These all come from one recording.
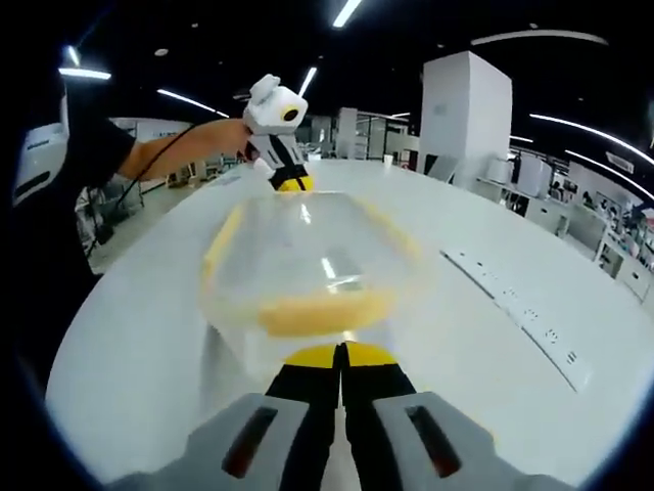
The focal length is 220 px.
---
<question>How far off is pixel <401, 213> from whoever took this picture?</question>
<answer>0.476 meters or so.</answer>
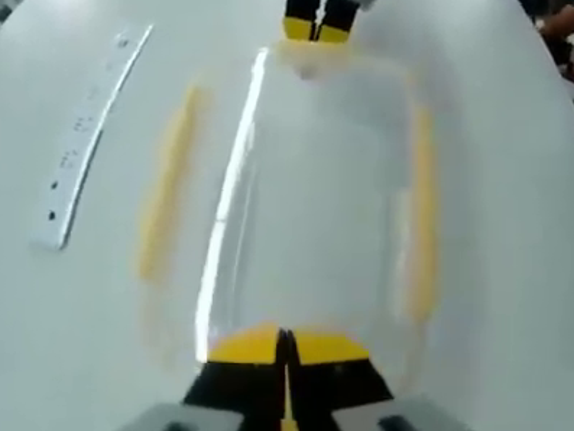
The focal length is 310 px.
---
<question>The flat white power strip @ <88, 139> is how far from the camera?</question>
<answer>It's roughly 0.262 meters from the lens.</answer>
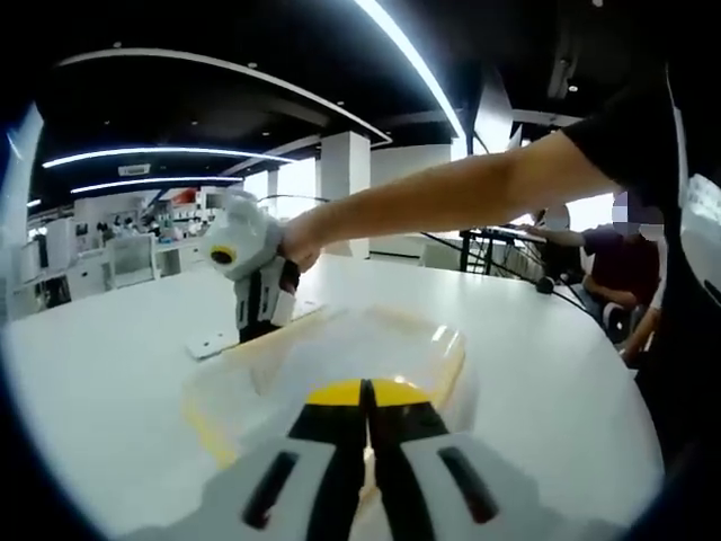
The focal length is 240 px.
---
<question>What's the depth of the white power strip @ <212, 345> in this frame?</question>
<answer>Roughly 0.282 meters.</answer>
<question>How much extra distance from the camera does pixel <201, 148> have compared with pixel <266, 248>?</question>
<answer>3.443 meters behind.</answer>
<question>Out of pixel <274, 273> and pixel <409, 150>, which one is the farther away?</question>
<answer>Pixel <409, 150> is more distant.</answer>
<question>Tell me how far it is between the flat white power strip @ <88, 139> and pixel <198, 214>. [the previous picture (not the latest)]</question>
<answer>Looks like 0.160 meters.</answer>
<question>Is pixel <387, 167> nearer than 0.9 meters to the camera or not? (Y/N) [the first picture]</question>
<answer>N</answer>
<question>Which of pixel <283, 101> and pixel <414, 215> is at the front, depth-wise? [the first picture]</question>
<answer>Pixel <283, 101> is the nearer one.</answer>
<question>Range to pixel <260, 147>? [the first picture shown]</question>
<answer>It's 0.256 meters away.</answer>
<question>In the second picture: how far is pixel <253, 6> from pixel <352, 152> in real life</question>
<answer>Looks like 0.233 meters.</answer>
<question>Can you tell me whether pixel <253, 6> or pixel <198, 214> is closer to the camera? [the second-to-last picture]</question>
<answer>Pixel <198, 214> is closer.</answer>
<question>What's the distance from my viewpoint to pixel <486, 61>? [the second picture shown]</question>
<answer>Depth: 0.269 meters.</answer>
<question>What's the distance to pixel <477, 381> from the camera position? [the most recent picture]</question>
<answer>0.231 meters or so.</answer>
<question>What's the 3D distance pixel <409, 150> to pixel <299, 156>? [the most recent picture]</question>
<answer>The distance is about 2.703 meters.</answer>
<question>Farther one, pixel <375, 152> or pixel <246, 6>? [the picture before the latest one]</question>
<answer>I think pixel <246, 6>.</answer>
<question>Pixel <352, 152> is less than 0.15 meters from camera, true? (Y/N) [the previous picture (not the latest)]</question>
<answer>N</answer>
